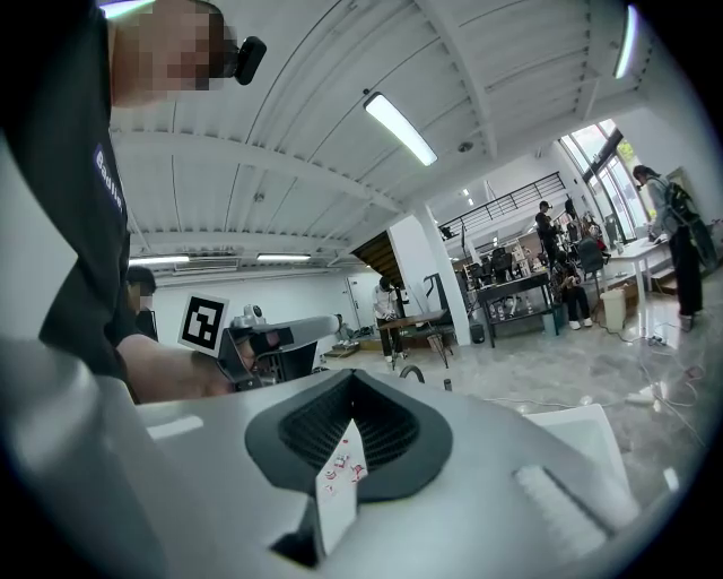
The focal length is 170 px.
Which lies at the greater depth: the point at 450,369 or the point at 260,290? point at 260,290
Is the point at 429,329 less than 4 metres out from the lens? Yes.
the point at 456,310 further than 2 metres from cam Yes.
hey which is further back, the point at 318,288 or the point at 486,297 point at 318,288
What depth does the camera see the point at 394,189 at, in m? 2.74
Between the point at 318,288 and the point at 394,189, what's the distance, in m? 3.44
